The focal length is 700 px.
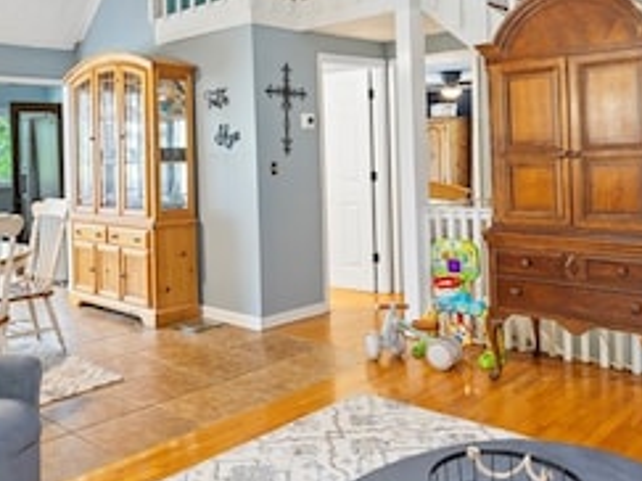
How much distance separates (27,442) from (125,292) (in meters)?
3.25

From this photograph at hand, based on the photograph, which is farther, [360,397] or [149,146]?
[149,146]

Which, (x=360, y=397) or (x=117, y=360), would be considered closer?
(x=360, y=397)

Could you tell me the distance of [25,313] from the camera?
5.77m

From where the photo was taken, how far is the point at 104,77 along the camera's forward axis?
5.66m

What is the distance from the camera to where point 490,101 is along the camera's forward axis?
12.3 ft

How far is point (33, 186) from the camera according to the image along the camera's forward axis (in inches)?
348

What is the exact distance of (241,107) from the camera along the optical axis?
512cm

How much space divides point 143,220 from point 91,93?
1330 millimetres

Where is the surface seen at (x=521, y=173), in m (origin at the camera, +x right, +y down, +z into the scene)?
(1.05, -0.37, 3.71)

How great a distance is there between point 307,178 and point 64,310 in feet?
7.90

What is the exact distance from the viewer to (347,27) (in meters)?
5.30

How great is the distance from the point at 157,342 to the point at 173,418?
1.49 meters

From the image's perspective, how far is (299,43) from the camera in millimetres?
5318

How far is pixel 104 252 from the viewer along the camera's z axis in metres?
5.75

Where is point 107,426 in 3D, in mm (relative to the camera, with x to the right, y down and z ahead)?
(-1029, 870, 3379)

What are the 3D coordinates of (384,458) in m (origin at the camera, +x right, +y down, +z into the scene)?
(0.25, 0.88, 2.99)

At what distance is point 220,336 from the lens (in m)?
4.99

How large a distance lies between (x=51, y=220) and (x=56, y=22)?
2.51 meters

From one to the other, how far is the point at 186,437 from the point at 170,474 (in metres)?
0.38

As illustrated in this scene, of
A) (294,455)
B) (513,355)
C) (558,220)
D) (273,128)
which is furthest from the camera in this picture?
(273,128)

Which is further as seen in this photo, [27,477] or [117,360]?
[117,360]

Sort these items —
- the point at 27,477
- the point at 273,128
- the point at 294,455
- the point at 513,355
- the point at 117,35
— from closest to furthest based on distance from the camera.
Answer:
the point at 27,477
the point at 294,455
the point at 513,355
the point at 273,128
the point at 117,35
